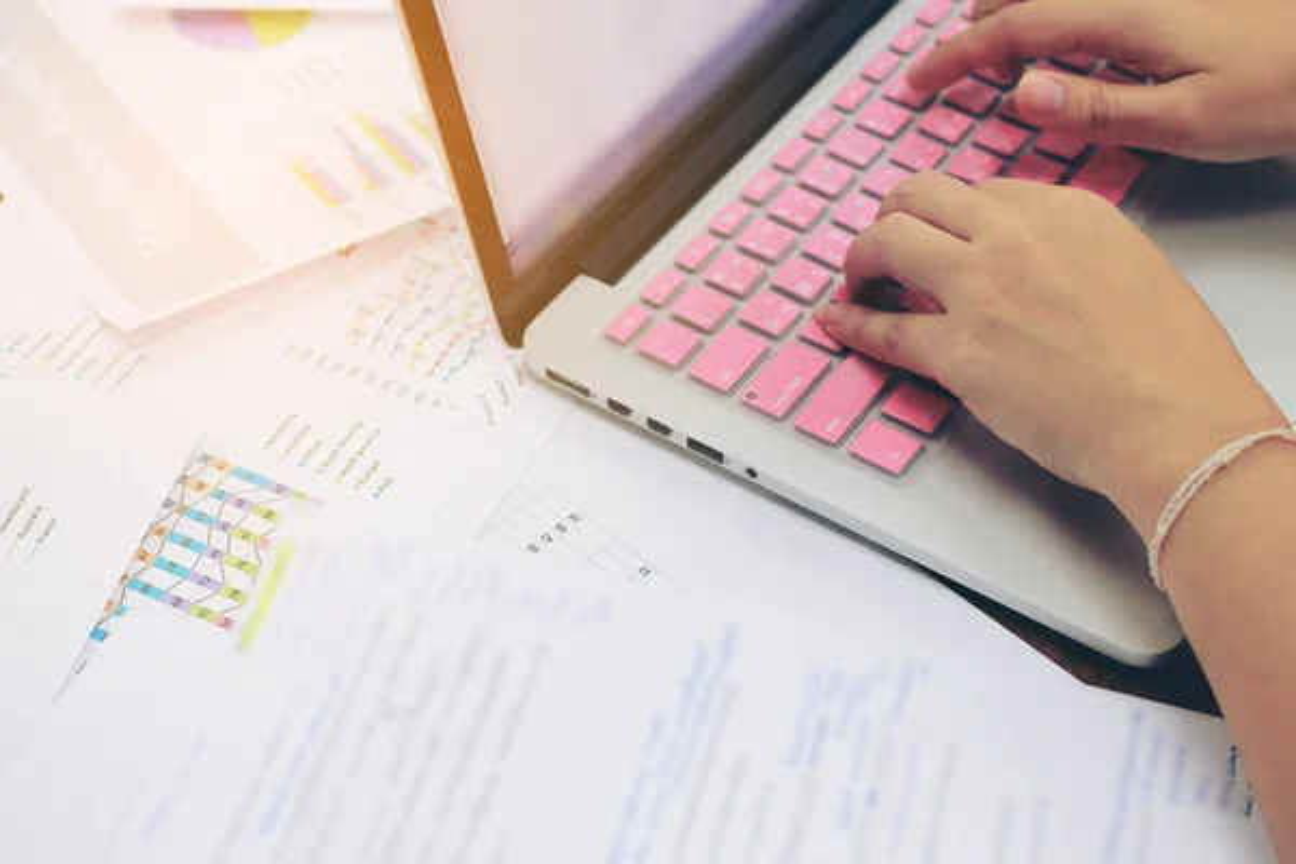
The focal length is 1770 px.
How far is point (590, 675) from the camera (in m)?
0.509
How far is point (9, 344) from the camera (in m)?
0.626
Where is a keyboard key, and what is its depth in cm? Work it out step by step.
Pixel: (843, 400)
Endpoints: (811, 435), (875, 363)
Apparent size = sqrt((875 - 811)**2 + (435 - 363)**2) = 96 px
Real size ~ 3.0 cm
Distance = focal length * real size / apparent size = 1770 * 3.0 / 96 = 55.3 cm
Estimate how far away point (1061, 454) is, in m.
0.517
